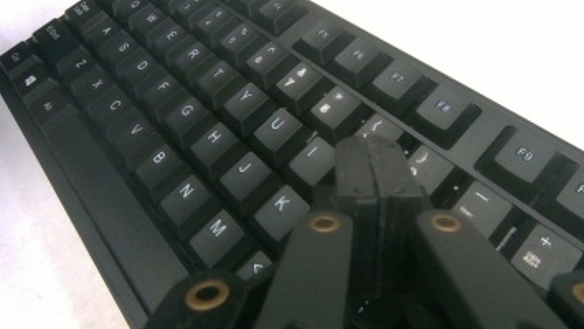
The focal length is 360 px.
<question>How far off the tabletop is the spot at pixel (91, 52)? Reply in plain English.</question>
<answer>Relative to the tabletop, the height of the spot at pixel (91, 52) is 16 millimetres.</answer>
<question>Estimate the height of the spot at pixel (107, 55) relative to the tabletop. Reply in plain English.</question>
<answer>The spot at pixel (107, 55) is 19 millimetres above the tabletop.</answer>
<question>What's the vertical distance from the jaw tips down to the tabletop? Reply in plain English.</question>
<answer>The tool tip's height over the tabletop is 20 millimetres.</answer>
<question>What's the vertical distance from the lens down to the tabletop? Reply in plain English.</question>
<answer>The lens's height over the tabletop is 121 millimetres.</answer>
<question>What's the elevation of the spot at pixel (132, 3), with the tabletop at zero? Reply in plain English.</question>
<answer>Relative to the tabletop, the height of the spot at pixel (132, 3) is 20 millimetres.</answer>
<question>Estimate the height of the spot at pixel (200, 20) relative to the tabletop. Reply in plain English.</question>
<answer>Measured up from the tabletop, the spot at pixel (200, 20) is at 19 millimetres.</answer>
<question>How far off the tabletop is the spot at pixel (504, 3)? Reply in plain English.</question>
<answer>The spot at pixel (504, 3) is 0 millimetres above the tabletop.</answer>
